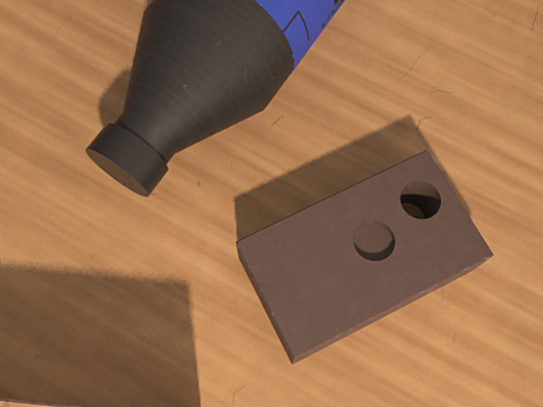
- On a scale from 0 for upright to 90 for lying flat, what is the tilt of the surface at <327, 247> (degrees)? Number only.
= 90
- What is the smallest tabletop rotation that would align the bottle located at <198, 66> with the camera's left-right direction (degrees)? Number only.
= 57
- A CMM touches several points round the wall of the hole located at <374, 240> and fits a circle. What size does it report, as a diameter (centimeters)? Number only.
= 1.6
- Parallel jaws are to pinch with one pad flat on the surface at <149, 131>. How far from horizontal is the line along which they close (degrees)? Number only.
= 67
